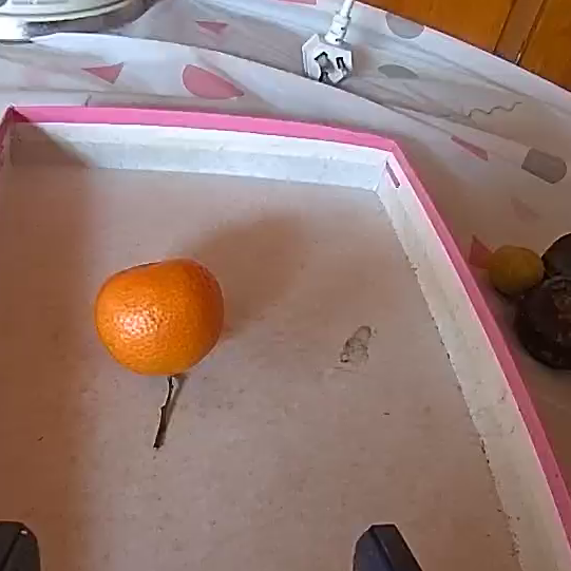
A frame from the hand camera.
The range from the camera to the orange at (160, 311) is 19.4 cm.
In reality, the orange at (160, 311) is 4.0 cm wide.
